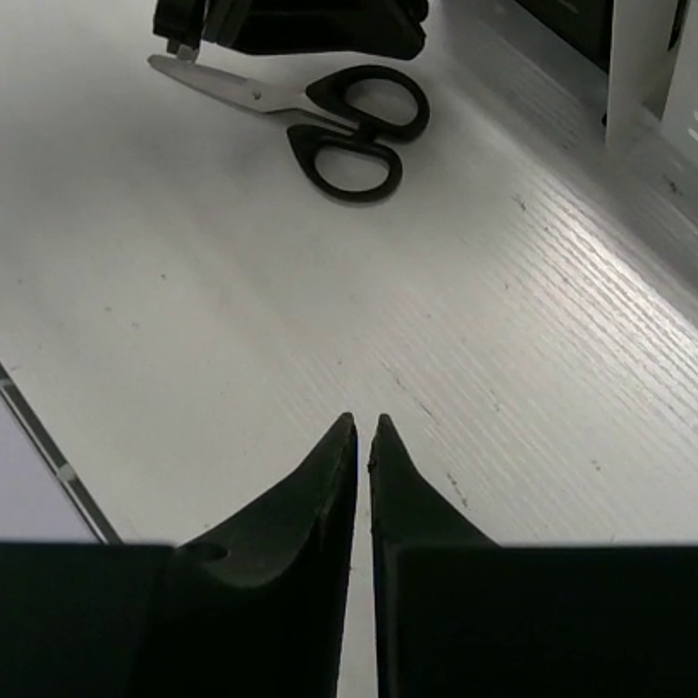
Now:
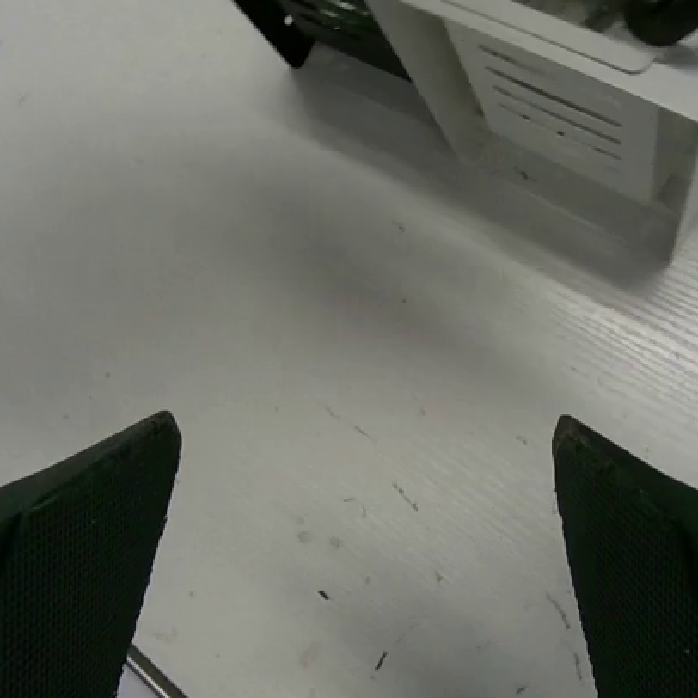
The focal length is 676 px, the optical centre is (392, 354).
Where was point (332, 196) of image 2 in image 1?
[454, 150]
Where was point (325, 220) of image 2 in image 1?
[440, 175]
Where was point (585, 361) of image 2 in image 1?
[684, 403]
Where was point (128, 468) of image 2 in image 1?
on the gripper
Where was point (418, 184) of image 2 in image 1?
[553, 163]
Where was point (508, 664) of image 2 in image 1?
hidden
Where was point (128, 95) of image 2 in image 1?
out of view
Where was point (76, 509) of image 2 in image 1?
on the gripper
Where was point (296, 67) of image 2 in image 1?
out of view
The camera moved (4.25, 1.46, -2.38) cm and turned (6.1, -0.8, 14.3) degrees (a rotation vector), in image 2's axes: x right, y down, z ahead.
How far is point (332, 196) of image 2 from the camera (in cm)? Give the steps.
In image 1: (454, 150)
Lens distortion: small
With the camera's turn undone = (454, 150) rotated by (-6.1, 0.8, -14.3) degrees = (419, 216)
Disparity in x = 419 − 332 = 87 px
Pixels from centre = 419 − 392 = 27 px
Depth = (focal length × move right − pixels from centre × move ahead) ÷ disparity = (676 × 4.25 − 27 × (-2.38)) ÷ 87 = (2873 − (-64.26)) ÷ 87 = 2937.26 ÷ 87 = 33.8 cm
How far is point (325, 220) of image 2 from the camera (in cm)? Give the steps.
In image 1: (440, 175)
Lens distortion: small
With the camera's turn undone = (440, 175) rotated by (-6.1, 0.8, -14.3) degrees = (412, 242)
Disparity in x = 412 − 325 = 87 px
Pixels from centre = 412 − 392 = 20 px
Depth = (focal length × move right − pixels from centre × move ahead) ÷ disparity = (676 × 4.25 − 20 × (-2.38)) ÷ 87 = (2873 − (-47.6)) ÷ 87 = 2920.6 ÷ 87 = 33.6 cm
